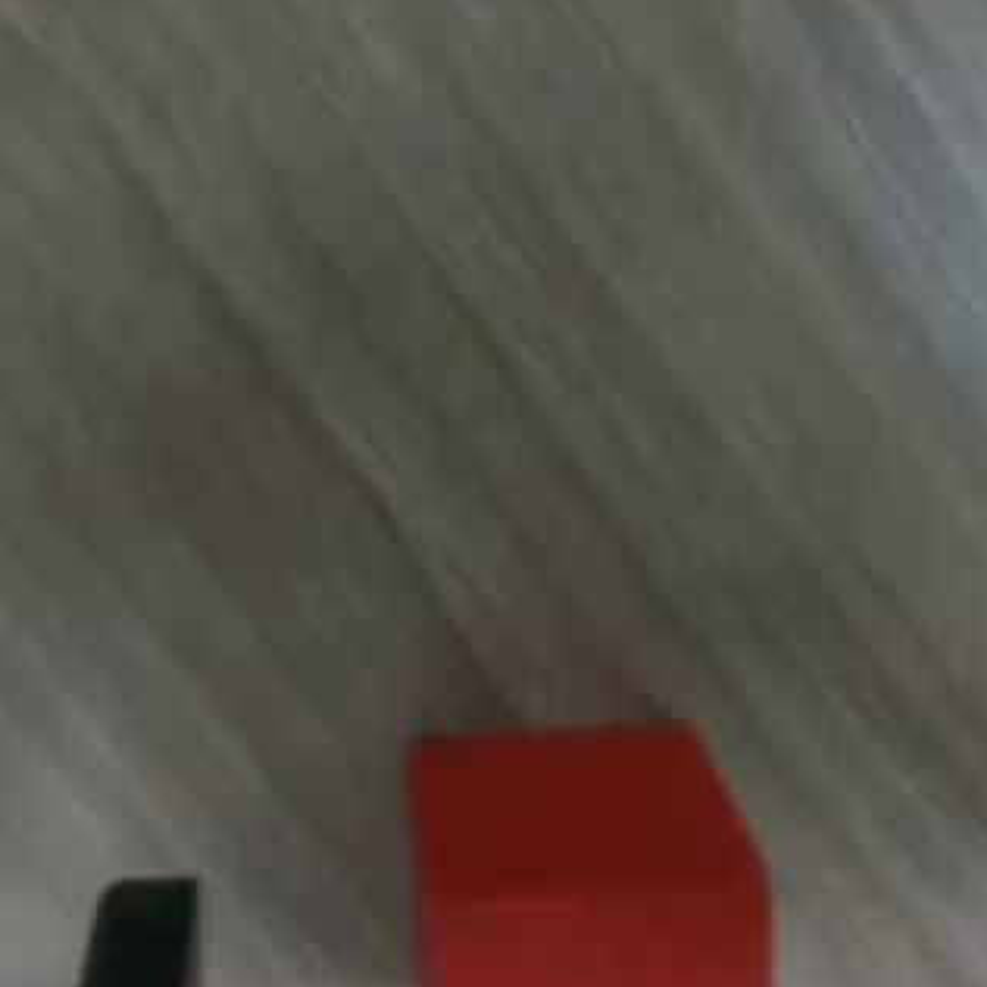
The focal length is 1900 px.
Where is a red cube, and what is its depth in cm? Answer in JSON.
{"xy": [591, 885], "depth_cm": 14.3}
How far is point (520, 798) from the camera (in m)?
0.156
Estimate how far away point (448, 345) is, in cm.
15.9
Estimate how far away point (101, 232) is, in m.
0.156
